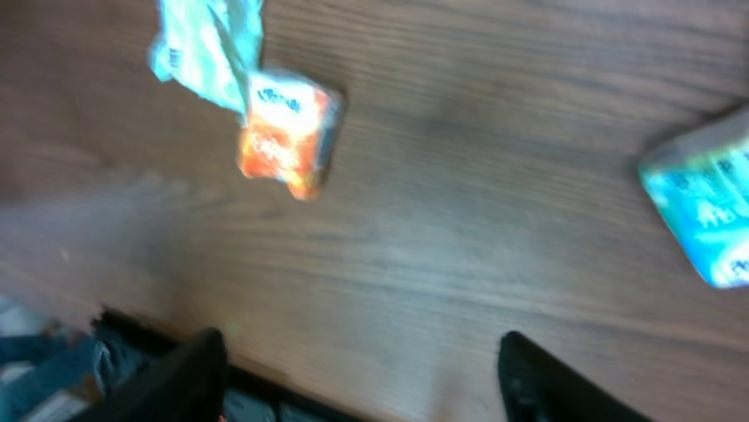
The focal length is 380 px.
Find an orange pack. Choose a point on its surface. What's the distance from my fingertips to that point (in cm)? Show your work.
Where the fingertips would meet: at (370, 349), depth ≈ 9.5 cm
Orange pack: at (293, 115), depth ≈ 22.0 cm
Ahead = object depth - fingertip depth = 22.0 - 9.5 = 12.5 cm
Right of the fingertips ≈ -4.5 cm
Down from the fingertips ≈ -8.9 cm
Total distance = √(ahead² + right² + down²) = √(12.5² + (-4.5)² + (-8.9)²) = 16.0 cm
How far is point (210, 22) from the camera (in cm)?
21.7
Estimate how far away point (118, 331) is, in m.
0.431
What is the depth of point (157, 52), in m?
0.247
